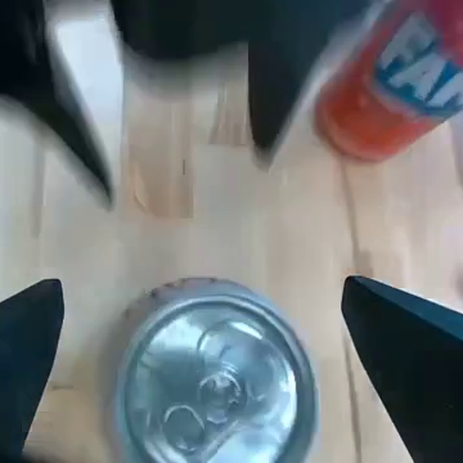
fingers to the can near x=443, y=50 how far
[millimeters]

Roughly 156 millimeters.

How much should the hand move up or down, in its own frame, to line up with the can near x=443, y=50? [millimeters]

Up: 65 millimeters.

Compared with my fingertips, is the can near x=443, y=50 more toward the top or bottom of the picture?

Top.

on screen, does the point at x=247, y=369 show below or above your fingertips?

Below.

